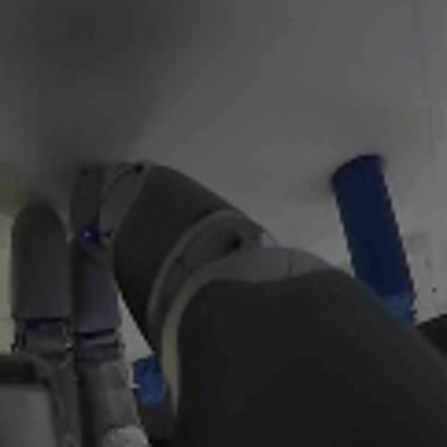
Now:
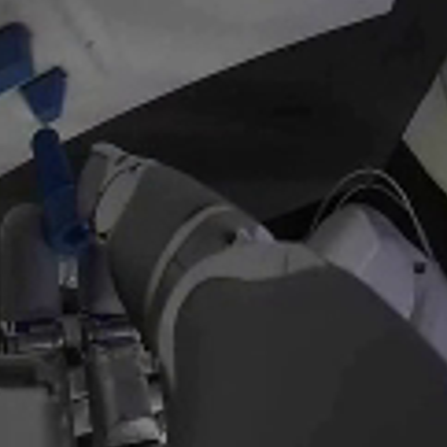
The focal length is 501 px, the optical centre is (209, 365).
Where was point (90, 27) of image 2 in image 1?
[446, 289]
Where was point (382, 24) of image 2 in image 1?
out of view
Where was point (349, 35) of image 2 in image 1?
out of view
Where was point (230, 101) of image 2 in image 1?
out of view
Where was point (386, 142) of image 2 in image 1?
out of view
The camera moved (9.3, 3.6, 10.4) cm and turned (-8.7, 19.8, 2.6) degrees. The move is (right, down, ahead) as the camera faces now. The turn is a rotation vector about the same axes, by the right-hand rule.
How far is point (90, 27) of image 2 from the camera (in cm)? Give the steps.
In image 1: (446, 289)
Lens distortion: too large to triangulate
Depth by eye ≈ 20.6 cm
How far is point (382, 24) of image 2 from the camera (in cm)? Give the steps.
In image 1: out of view, so can't triangulate
Depth by eye ≈ 29.0 cm
